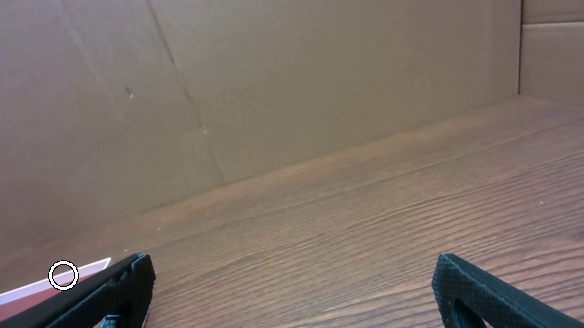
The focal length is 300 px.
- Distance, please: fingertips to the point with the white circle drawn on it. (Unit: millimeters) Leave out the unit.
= 367
